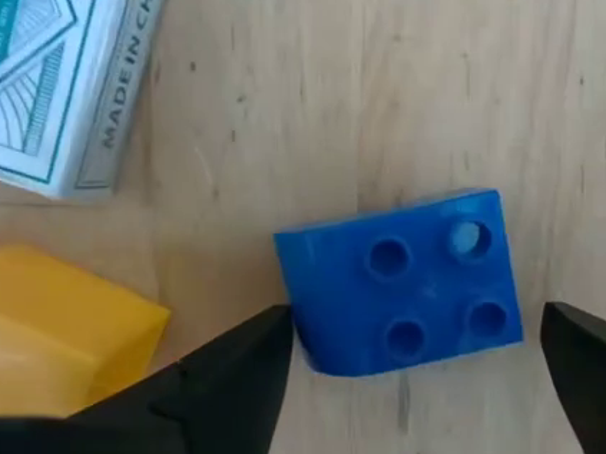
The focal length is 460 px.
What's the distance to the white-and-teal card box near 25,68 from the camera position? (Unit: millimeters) 81 mm
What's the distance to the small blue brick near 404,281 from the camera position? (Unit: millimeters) 89 mm
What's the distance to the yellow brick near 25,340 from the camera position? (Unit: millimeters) 77 mm
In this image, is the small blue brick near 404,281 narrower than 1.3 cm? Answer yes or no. no
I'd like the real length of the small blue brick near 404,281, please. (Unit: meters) 0.045 m
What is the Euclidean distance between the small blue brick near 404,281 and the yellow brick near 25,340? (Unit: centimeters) 6.6 cm
